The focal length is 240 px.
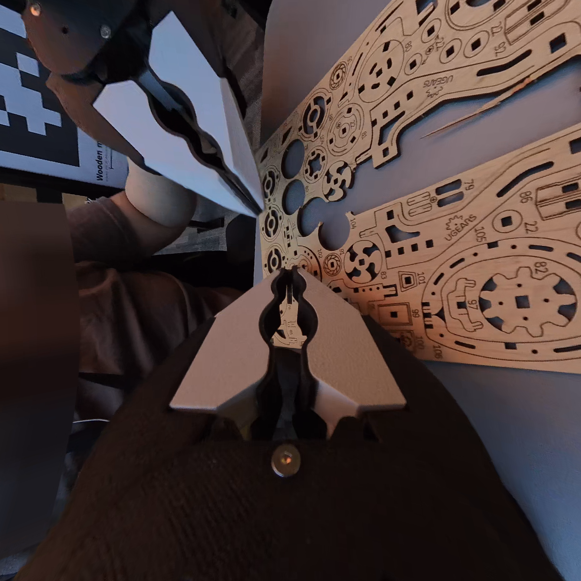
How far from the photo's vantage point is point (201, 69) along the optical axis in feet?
0.394

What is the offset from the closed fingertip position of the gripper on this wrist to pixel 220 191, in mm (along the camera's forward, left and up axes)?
(-25, 35, 39)

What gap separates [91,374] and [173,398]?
0.291 meters

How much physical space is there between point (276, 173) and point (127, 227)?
0.286 meters

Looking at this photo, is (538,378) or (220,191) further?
(220,191)

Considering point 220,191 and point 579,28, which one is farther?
point 220,191

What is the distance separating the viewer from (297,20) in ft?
0.565

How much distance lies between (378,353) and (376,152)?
102mm

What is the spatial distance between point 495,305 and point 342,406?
2.68 inches

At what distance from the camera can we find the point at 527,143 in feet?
0.270

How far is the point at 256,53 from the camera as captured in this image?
5.107 feet

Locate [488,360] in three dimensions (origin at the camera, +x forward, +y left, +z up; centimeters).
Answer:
(8.9, -7.2, -2.5)

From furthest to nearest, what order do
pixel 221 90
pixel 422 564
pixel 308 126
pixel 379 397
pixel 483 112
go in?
pixel 308 126 > pixel 221 90 > pixel 483 112 > pixel 379 397 > pixel 422 564

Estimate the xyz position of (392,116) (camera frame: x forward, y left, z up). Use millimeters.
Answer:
(116, -49, 83)

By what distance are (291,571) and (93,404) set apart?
0.326 meters

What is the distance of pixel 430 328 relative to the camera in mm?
103

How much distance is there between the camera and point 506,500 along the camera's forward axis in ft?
0.156

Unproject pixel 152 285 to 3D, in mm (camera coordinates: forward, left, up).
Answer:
(355, 201, 8)

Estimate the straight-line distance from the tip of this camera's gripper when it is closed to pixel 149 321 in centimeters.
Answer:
26.0

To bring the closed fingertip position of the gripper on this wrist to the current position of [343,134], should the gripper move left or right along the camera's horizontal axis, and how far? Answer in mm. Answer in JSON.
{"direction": "right", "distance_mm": 32}

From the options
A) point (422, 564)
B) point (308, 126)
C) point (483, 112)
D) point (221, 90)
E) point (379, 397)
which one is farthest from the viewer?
point (308, 126)

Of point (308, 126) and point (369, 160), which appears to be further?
point (308, 126)

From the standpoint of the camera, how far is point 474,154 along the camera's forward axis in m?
0.094

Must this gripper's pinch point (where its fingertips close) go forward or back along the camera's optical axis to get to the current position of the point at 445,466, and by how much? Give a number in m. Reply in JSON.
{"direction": "back", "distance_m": 0.101}

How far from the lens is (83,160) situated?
1.387ft

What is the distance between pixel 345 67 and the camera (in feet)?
0.453
